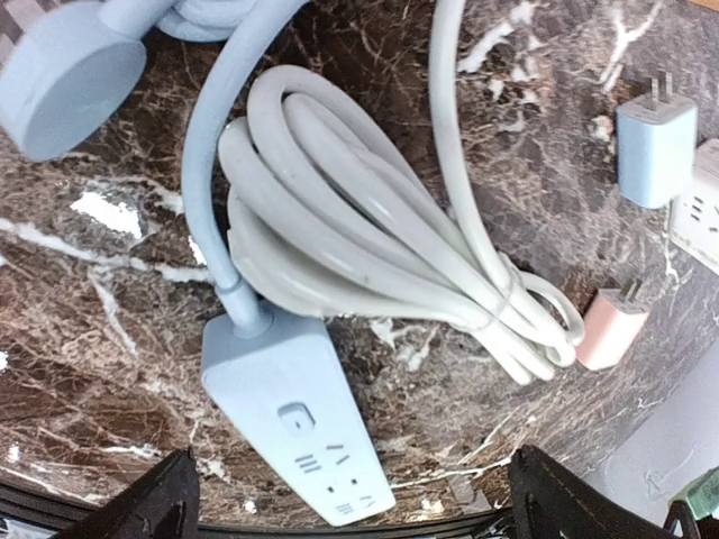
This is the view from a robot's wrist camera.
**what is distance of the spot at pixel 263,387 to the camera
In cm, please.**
11.9

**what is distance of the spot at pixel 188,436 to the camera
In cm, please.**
16.3

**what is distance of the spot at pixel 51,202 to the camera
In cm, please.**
9.1

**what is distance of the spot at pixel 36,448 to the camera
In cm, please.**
14.1

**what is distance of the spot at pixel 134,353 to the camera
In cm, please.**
12.9

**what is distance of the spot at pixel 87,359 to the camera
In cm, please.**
12.4

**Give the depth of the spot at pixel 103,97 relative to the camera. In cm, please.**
6.9

